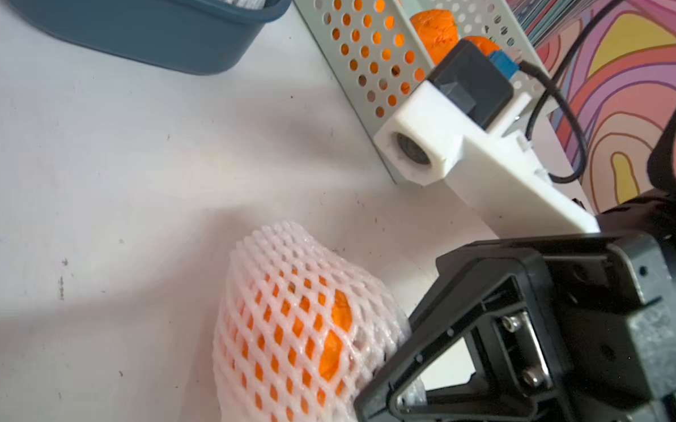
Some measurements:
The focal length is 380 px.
distance from camera to the surface at (126, 280):
17.5 cm
which nearer the surface at (259, 113) vs the surface at (273, 382):
The surface at (273, 382)
depth diff the surface at (290, 76) - the surface at (503, 126):
15.1 cm
the surface at (560, 15) camera depth:
59.7 cm
lens-to-surface at (49, 156) distance:
17.5 cm
Euclidean the surface at (560, 15)–the surface at (290, 76):
49.0 cm
